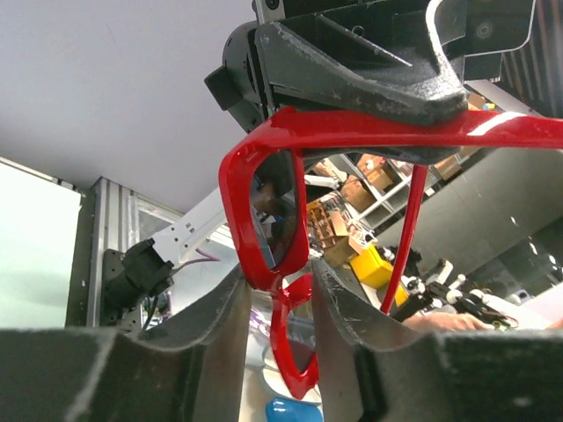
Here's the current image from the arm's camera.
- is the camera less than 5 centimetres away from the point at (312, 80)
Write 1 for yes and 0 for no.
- 0
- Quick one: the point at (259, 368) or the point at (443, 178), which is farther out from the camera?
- the point at (443, 178)
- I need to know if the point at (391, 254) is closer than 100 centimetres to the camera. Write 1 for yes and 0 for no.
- 0
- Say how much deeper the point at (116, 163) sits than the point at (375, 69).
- 64.5 centimetres
